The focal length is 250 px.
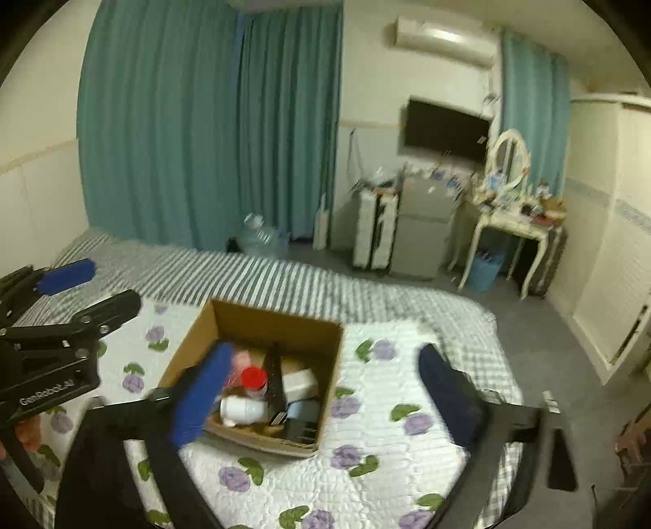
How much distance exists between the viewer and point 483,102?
4.762 ft

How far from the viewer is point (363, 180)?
80.18 inches

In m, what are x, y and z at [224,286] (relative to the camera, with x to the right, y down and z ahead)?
(-0.231, 0.029, 0.541)

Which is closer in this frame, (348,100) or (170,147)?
(170,147)

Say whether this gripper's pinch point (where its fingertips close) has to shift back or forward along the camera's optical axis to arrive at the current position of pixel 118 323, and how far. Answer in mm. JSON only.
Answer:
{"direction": "back", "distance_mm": 18}

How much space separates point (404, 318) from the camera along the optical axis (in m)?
0.504

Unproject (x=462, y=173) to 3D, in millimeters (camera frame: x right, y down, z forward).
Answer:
(1183, -863, 1811)

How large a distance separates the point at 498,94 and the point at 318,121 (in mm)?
1676

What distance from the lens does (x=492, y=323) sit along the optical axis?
0.529 metres

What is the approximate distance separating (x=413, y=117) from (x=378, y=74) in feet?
1.606

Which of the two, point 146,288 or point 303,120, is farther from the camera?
point 303,120

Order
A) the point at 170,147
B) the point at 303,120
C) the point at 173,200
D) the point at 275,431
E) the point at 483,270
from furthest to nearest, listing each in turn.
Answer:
1. the point at 303,120
2. the point at 483,270
3. the point at 173,200
4. the point at 170,147
5. the point at 275,431

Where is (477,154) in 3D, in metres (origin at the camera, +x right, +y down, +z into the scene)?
(1.272, -0.999, 1.650)

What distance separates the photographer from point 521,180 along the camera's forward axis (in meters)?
1.598

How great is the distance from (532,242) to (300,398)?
233.1cm

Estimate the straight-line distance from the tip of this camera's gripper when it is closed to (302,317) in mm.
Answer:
239

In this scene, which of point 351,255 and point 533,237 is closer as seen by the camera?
point 533,237

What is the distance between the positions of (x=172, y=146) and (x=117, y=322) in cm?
165.0

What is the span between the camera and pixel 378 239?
6.038 ft

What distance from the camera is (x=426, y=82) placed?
149.8cm

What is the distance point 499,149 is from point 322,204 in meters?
1.711

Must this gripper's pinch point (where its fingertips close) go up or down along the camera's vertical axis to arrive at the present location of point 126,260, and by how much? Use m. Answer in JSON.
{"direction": "up", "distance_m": 0.077}

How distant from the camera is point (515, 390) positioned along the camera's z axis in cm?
34.3

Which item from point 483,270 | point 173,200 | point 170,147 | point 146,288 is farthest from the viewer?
point 483,270

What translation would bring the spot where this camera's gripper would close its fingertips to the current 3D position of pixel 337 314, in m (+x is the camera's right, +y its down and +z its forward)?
(0.022, 0.048, 0.387)

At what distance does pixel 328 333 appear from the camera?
0.375m

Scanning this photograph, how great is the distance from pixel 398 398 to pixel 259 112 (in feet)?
7.882
